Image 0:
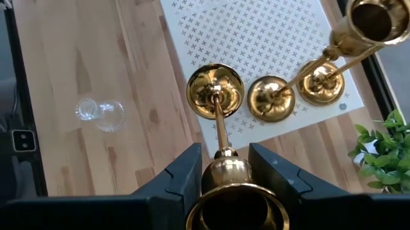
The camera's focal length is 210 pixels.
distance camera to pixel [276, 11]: 30.9 cm.
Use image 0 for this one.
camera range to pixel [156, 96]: 45.0 cm.
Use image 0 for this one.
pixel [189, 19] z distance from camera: 30.7 cm.
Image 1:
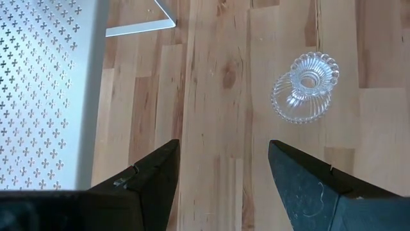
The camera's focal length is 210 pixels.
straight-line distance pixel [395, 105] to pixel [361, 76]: 4.7 cm.
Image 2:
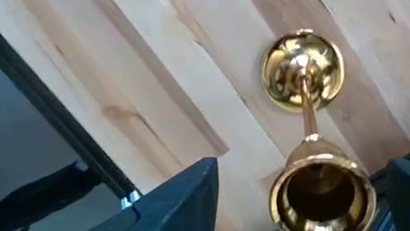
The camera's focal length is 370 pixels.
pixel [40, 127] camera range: 55.8 cm.
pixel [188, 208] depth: 8.0 cm.
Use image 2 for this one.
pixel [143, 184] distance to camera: 35.8 cm.
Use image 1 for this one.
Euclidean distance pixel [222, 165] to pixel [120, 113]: 18.6 cm.
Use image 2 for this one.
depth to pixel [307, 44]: 27.8 cm.
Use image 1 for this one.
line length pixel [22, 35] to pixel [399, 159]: 40.3 cm.
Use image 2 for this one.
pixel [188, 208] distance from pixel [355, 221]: 6.4 cm.
